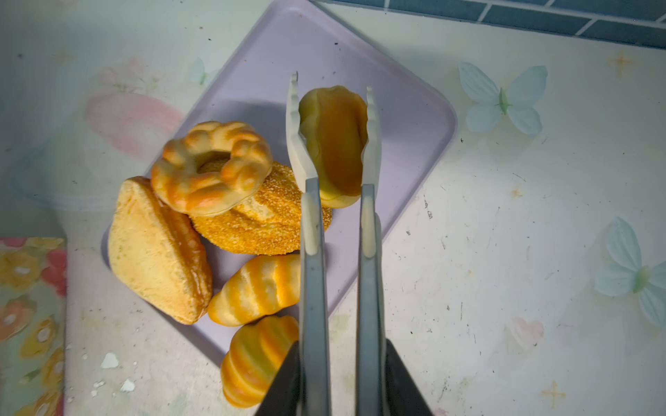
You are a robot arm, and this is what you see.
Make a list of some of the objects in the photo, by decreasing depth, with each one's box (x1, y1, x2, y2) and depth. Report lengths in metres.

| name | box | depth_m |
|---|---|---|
| purple tray | [165, 0, 456, 365] | 0.281 |
| braided ring bread | [151, 121, 273, 216] | 0.198 |

